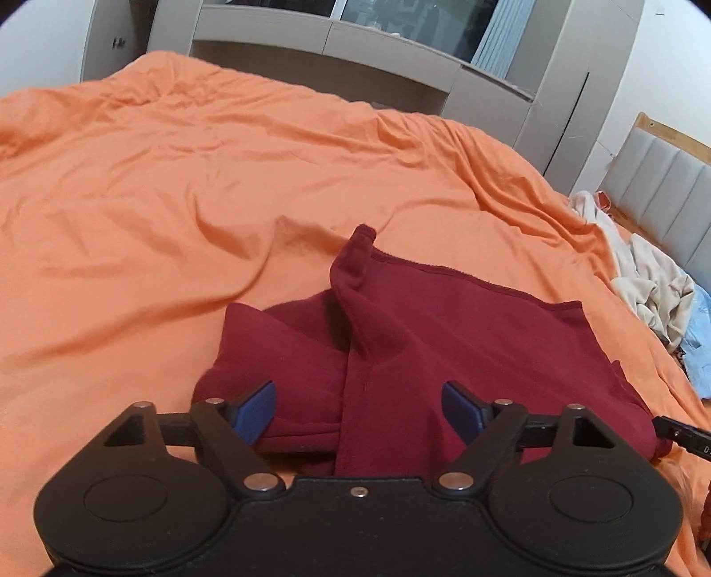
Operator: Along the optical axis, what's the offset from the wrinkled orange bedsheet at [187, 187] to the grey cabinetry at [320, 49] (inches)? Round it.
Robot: 34 in
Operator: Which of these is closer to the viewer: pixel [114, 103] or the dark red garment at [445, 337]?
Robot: the dark red garment at [445, 337]
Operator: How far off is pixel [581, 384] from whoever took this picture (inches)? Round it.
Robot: 12 in
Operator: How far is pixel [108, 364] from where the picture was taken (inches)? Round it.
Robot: 6 in
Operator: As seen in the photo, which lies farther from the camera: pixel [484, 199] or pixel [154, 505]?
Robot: pixel [484, 199]
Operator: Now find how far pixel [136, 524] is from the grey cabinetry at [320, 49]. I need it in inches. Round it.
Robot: 69 in
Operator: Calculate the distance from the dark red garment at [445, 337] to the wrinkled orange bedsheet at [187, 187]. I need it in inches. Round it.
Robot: 15 in
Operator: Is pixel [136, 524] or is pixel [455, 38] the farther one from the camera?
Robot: pixel [455, 38]
